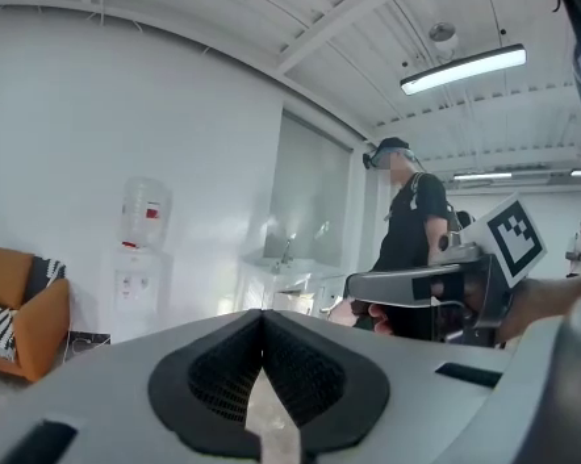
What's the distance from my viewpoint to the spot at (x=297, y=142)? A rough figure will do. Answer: about 228 cm
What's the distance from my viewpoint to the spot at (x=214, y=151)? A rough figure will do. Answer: about 153 cm
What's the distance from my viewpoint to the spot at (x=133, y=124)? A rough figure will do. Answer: about 108 cm
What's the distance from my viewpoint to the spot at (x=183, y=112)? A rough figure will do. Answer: about 131 cm
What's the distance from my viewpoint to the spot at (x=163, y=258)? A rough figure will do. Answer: about 134 cm
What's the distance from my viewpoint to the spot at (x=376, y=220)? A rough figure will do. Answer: about 364 cm
